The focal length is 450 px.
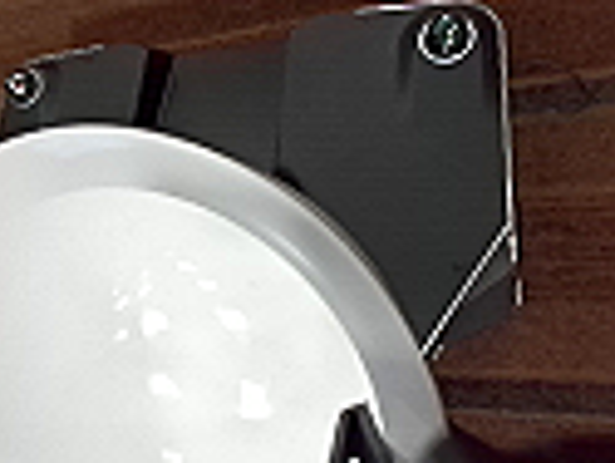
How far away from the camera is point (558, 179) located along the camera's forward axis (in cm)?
64.5

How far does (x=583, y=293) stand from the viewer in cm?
62.1

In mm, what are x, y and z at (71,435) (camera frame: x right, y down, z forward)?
(-83, 72, 159)

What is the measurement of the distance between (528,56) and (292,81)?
1.391ft

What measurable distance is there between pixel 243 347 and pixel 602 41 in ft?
2.475

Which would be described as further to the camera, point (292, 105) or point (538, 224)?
point (538, 224)

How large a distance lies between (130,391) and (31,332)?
0.135 ft

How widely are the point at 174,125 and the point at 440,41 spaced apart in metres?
0.335

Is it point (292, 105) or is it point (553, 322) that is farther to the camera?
point (553, 322)

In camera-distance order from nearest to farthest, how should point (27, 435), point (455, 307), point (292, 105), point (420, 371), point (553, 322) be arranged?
point (420, 371)
point (27, 435)
point (455, 307)
point (292, 105)
point (553, 322)

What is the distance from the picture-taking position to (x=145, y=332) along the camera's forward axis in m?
0.154

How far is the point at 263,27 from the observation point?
822 millimetres

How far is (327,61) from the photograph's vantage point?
1.536 feet

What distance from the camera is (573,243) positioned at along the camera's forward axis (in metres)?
0.631

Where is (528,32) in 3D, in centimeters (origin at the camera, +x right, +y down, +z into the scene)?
(34.5, -31.2, 68.0)

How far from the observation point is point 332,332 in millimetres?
135

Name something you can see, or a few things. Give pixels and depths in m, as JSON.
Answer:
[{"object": "white bowl", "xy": [145, 317], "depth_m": 0.154}]

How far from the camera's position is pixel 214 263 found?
0.143 m
